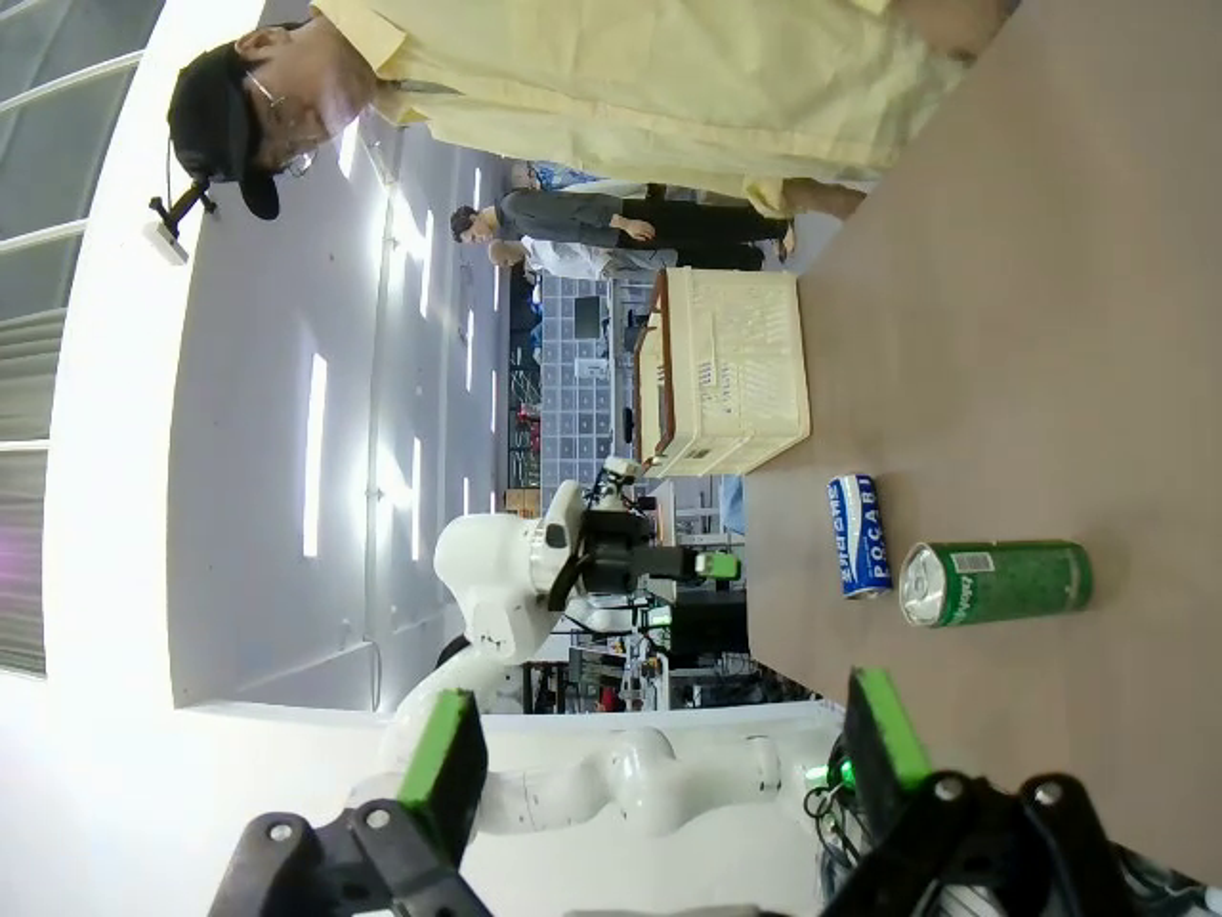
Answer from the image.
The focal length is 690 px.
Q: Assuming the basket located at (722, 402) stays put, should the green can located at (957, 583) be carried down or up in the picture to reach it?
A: up
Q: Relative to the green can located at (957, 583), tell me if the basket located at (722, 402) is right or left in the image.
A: left
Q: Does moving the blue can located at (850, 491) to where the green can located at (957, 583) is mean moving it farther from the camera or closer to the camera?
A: closer
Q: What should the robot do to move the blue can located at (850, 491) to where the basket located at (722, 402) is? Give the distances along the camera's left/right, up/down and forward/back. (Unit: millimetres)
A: 108 millimetres to the left, then 112 millimetres up, then 192 millimetres forward
